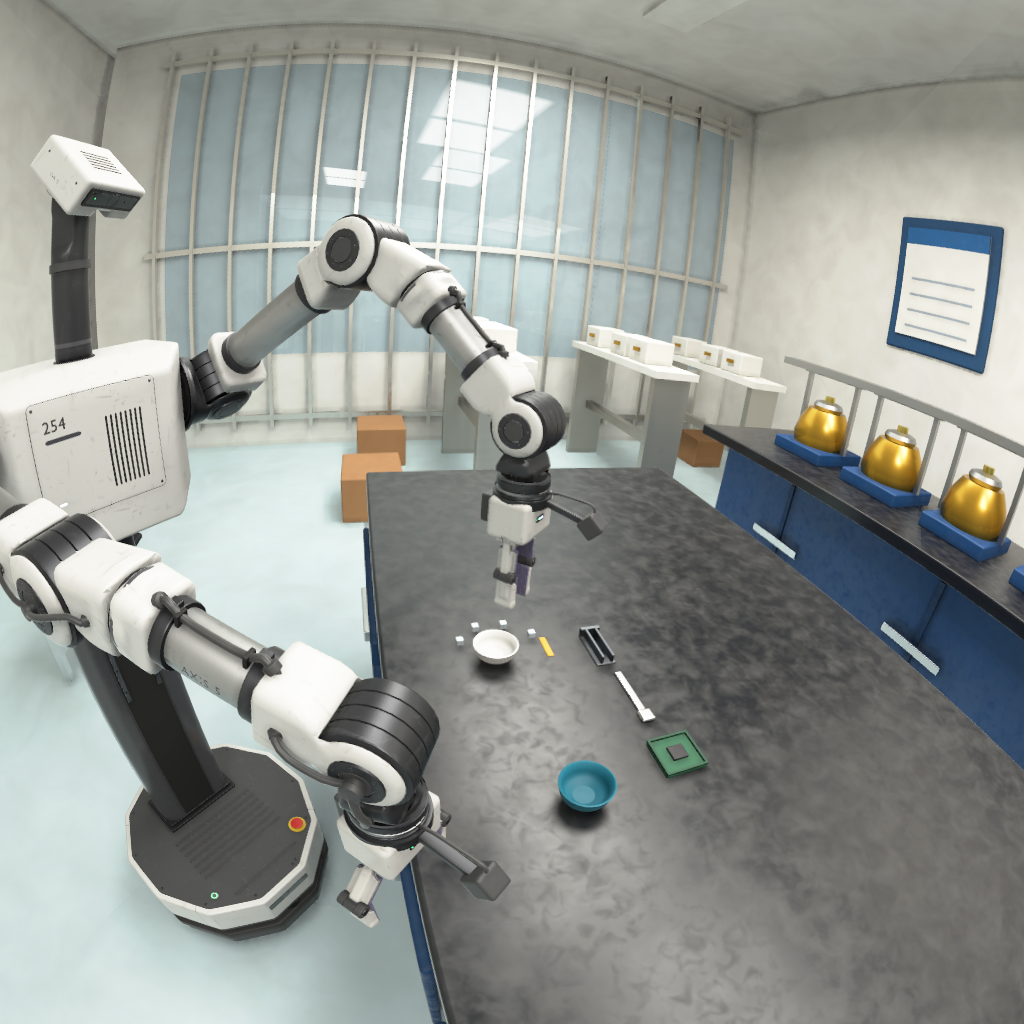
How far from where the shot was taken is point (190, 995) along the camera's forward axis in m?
0.728

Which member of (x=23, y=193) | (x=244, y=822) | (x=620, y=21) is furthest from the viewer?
(x=620, y=21)

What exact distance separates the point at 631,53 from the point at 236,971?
20.594ft

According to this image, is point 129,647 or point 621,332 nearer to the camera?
point 129,647

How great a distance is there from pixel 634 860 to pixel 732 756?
0.281 metres

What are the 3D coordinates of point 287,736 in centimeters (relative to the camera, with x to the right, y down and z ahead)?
(-14.0, 14.0, 28.3)

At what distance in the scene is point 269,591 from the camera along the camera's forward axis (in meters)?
2.444

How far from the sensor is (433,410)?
4.770 metres

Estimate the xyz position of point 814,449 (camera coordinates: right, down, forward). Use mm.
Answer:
(1614, -334, 2447)

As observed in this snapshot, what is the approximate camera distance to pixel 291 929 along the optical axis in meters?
1.001

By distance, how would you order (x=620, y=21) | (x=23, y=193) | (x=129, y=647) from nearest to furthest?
(x=129, y=647) < (x=23, y=193) < (x=620, y=21)

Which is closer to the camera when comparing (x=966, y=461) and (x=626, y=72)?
(x=966, y=461)

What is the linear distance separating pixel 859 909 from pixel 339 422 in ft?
15.846

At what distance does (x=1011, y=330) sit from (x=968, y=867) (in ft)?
12.092

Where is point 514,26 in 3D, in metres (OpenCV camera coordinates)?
(0.022, -4.209, 3.127)

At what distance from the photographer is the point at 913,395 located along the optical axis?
3.183 metres

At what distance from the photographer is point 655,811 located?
674 millimetres

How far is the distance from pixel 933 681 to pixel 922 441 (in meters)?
2.449

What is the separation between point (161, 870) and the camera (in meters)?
0.864

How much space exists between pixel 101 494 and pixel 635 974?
941mm

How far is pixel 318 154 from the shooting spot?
11.343ft

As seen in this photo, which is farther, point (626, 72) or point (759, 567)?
point (626, 72)

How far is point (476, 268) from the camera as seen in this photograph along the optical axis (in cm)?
428.3
